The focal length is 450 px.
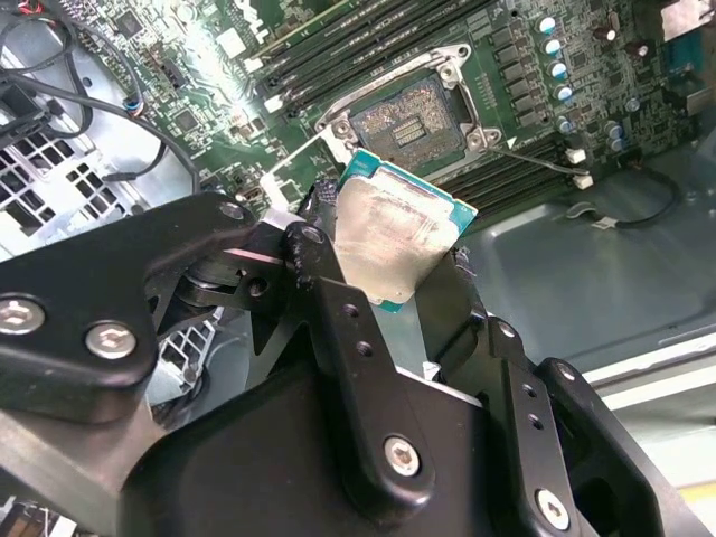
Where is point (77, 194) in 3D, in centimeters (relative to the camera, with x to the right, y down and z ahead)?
(-18.2, -4.7, 28.8)

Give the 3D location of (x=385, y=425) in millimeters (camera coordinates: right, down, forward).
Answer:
(4, 23, 65)

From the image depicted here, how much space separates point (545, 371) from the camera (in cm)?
11.0

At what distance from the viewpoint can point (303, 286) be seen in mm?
94

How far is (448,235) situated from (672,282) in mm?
150

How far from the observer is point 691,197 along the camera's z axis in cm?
24.7

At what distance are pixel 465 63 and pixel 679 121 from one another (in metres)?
0.142

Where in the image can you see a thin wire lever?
[539,161]

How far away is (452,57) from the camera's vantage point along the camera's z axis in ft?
0.831

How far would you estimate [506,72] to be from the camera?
0.838 ft

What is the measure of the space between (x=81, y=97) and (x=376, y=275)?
0.719ft

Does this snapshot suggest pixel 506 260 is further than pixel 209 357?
No

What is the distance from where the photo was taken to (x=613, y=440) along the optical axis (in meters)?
0.093

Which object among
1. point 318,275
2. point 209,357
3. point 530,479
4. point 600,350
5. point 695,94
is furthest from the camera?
point 209,357

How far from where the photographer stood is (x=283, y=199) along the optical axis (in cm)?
26.4

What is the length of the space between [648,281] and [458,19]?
0.570 ft

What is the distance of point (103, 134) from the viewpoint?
300mm

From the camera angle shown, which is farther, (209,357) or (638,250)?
(209,357)

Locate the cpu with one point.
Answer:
(394, 237)
